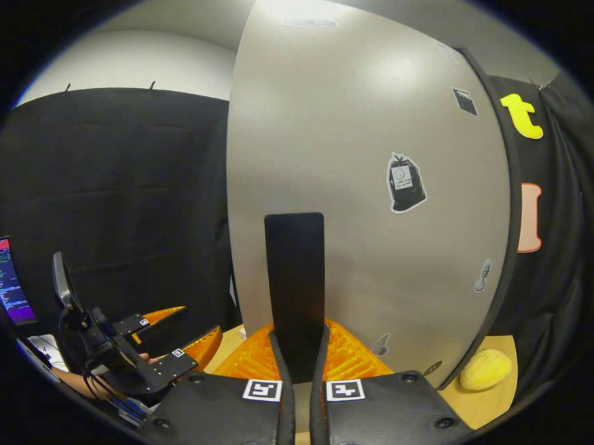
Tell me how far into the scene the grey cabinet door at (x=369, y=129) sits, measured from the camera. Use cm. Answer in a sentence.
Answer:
Seen from the camera, the grey cabinet door at (x=369, y=129) lies at a depth of 15.5 cm.
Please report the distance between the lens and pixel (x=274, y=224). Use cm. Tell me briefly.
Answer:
The distance between the lens and pixel (x=274, y=224) is 12.7 cm.
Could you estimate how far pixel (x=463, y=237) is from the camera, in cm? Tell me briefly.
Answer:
The camera is separated from pixel (x=463, y=237) by 14.7 cm.
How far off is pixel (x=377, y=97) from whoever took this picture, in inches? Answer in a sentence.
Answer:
From where the picture was taken, pixel (x=377, y=97) is about 6.0 in away.
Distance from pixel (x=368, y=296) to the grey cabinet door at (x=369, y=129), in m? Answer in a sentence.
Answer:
The 3D distance between the grey cabinet door at (x=369, y=129) and pixel (x=368, y=296) comes to 0.157 m.
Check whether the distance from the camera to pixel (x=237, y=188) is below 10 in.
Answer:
yep
